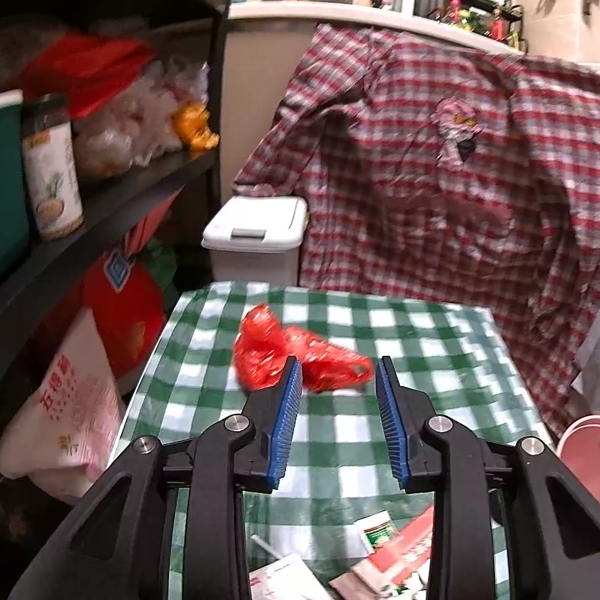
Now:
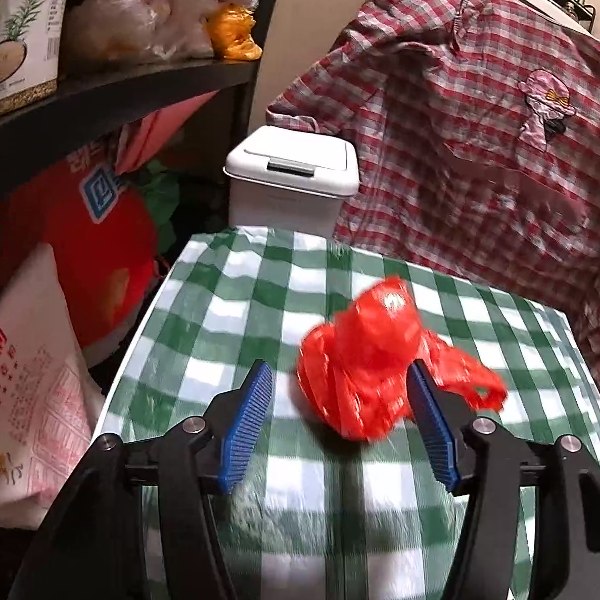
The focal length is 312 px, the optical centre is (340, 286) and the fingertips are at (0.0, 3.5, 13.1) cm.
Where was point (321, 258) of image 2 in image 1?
[265, 297]
